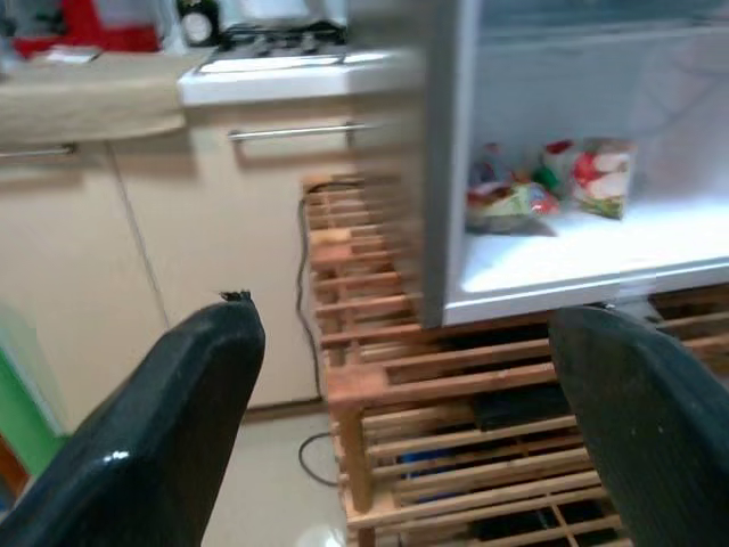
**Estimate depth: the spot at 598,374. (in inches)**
Maybe 3.3 in.

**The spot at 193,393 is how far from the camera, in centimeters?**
Close to 6.7 cm.

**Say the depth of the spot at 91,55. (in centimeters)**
That's 89.5 cm.

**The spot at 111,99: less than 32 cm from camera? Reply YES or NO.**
NO

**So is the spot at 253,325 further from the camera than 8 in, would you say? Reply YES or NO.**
NO

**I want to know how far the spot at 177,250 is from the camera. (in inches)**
It's roughly 32.5 in from the lens.

